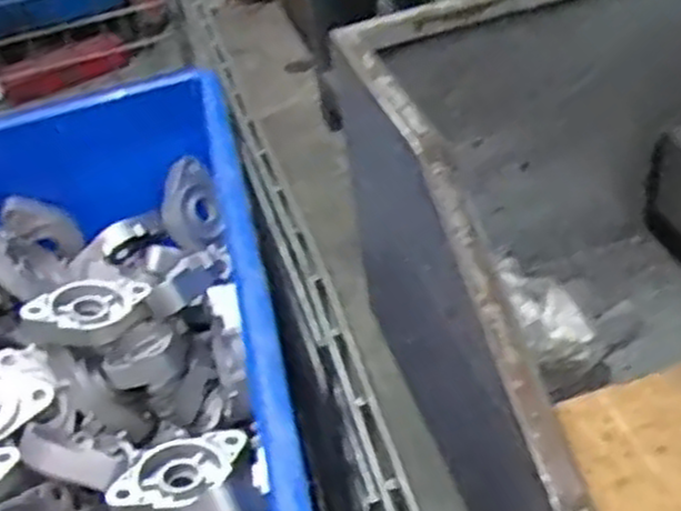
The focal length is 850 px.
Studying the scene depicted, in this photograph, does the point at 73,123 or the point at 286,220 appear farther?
the point at 73,123

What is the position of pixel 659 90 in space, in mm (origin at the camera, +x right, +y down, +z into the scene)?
(239, -124, 647)

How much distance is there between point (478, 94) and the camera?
60.5cm

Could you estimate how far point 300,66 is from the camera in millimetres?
2667

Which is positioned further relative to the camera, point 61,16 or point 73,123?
point 61,16

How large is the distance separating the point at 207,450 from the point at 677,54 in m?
0.44

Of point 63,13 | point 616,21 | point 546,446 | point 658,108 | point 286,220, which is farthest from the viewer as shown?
point 63,13

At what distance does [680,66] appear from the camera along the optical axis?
638mm

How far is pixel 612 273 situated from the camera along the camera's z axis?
71.8 centimetres

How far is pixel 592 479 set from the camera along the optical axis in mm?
401

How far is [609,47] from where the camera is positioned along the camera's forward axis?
2.002 feet

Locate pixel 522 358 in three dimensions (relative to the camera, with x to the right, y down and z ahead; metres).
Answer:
(0.084, 0.047, 0.395)

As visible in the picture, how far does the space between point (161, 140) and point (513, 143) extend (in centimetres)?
32.6

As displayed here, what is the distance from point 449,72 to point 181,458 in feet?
1.07

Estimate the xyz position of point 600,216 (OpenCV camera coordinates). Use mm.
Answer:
(213, -32, 705)

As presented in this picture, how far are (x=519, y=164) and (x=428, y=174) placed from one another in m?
0.25

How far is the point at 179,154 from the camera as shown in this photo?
793 mm

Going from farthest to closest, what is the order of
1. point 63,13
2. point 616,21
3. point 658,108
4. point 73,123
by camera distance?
point 63,13 → point 73,123 → point 658,108 → point 616,21

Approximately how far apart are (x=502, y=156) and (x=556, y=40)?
0.308 feet

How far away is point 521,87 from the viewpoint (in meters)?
0.61

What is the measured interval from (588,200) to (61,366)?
439mm

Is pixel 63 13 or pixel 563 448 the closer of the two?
pixel 563 448

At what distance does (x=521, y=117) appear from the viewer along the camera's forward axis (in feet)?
2.05
